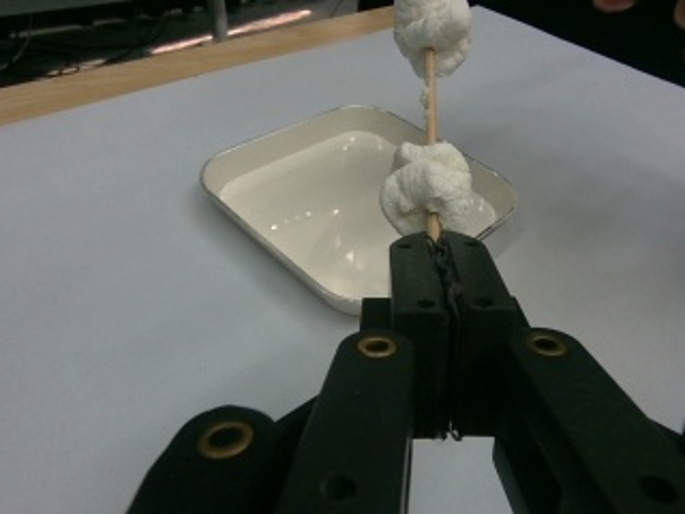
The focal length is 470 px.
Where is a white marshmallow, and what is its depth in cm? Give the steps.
Position in the image: (442, 37)
Edge pixels: (397, 39), (469, 39)
Size in the image = 469 - 397 = 72 px
Actual size ≈ 2.0 cm
Distance from the camera = focal length × actual size / size in the image = 470 × 2.0 / 72 = 13.1 cm
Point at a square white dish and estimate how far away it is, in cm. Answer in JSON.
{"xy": [294, 183], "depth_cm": 29.9}
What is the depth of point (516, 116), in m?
0.401
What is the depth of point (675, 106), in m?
0.455
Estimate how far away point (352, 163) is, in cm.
32.1
